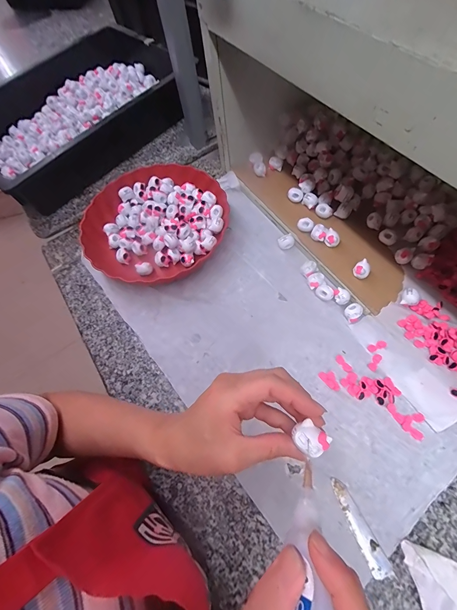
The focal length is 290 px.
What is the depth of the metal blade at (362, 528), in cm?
31.2
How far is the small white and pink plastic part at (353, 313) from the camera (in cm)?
40.6
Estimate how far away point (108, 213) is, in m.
0.471
